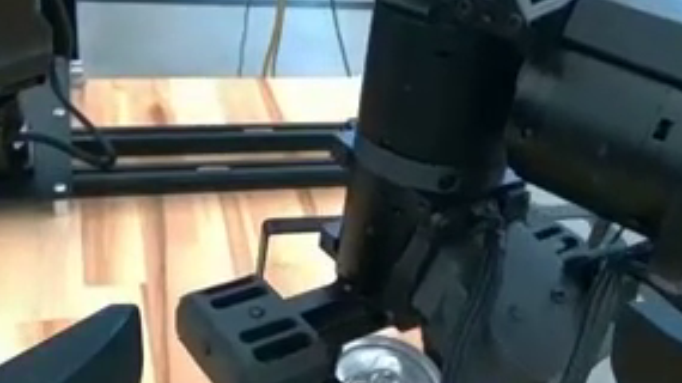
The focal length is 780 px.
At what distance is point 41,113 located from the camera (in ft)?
2.182

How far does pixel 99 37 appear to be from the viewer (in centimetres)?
247.2

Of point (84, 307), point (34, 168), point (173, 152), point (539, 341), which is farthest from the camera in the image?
point (173, 152)

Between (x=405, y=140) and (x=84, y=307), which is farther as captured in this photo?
(x=84, y=307)

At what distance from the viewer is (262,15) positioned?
2.771 metres

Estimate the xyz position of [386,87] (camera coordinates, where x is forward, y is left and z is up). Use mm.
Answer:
(250, -14, 33)

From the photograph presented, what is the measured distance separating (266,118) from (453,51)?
554mm

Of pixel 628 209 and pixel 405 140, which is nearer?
pixel 628 209

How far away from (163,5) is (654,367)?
9.140 feet

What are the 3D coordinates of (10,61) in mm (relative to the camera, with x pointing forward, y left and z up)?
(533, 232, 91)

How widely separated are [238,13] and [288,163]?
7.122ft

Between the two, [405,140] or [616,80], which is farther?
[405,140]

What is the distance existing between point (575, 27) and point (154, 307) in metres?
0.424

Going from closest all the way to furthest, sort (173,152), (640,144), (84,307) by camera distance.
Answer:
(640,144), (84,307), (173,152)

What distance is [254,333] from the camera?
27.6 cm

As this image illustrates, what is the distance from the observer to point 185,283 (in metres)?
0.589

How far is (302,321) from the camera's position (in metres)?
0.284

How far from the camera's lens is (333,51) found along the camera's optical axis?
2.593 metres

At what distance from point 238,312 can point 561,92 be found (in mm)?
138

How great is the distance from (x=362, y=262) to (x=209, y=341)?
0.062 metres

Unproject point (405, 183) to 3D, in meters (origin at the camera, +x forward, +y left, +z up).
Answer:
(0.260, -0.021, 0.003)

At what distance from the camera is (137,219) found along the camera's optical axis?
2.080 ft

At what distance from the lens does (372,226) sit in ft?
0.903
